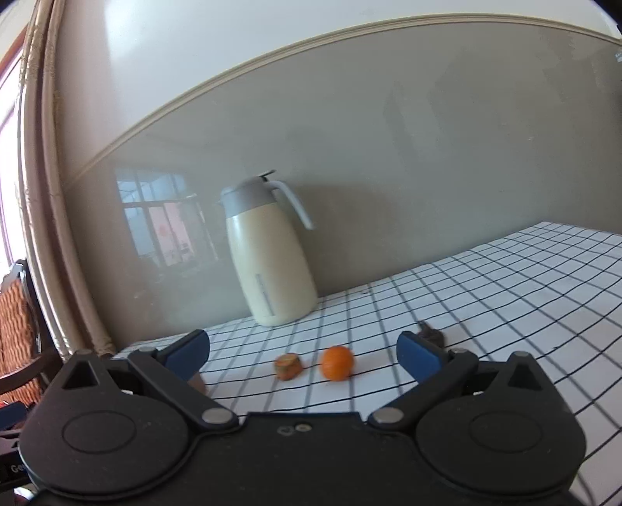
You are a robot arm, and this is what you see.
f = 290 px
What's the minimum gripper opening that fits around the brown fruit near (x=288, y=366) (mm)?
33 mm
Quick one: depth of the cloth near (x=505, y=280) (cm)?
34.9 cm
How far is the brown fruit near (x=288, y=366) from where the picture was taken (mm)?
321 mm
